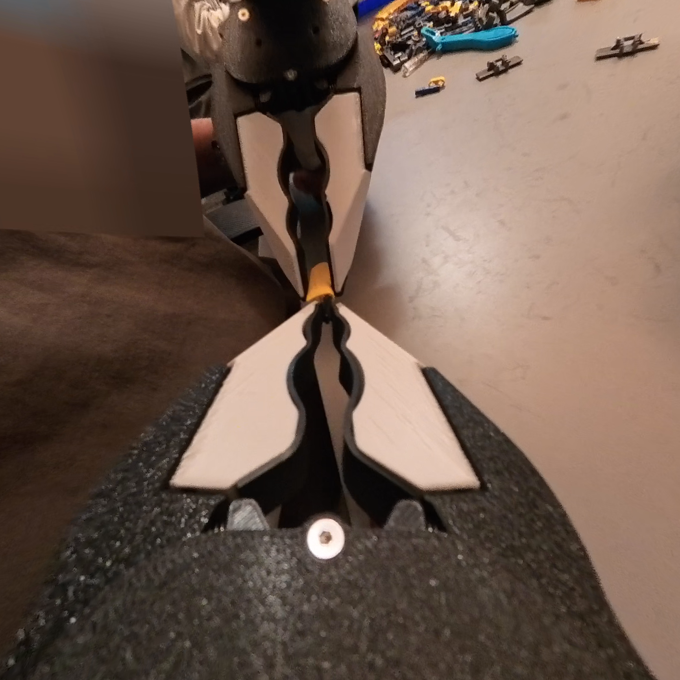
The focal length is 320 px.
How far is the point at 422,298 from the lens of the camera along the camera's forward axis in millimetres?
196

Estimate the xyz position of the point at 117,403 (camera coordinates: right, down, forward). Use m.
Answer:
(-0.086, 0.025, 0.120)

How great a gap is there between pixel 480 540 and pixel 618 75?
35.3cm

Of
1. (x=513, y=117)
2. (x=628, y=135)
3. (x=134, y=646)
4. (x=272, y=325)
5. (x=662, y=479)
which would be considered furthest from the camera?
(x=513, y=117)

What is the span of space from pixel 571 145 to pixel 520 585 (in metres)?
0.277

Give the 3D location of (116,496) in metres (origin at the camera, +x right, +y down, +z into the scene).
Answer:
(-0.044, 0.030, 0.061)

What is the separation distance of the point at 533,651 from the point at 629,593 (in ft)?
0.359

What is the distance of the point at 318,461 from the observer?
0.165 metres

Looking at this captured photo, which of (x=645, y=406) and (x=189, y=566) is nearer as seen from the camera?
(x=189, y=566)

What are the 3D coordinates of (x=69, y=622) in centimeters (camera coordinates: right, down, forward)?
(-4.0, 4.1, 4.6)

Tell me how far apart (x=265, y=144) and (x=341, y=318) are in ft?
0.368

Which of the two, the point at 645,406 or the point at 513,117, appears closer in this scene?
the point at 645,406

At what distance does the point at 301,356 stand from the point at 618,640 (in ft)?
0.273

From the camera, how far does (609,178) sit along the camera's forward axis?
0.650 ft

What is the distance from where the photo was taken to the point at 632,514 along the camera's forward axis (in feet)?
0.394

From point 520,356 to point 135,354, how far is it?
0.179 meters

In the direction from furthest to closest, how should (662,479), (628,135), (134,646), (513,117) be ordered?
(513,117)
(628,135)
(662,479)
(134,646)

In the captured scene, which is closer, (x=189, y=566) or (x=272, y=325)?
(x=189, y=566)

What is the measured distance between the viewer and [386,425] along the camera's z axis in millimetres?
77

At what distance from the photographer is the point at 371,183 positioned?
27.1 cm

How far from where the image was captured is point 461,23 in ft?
1.190

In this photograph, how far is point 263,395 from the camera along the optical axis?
0.085 meters

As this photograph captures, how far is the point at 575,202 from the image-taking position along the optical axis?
0.197 m
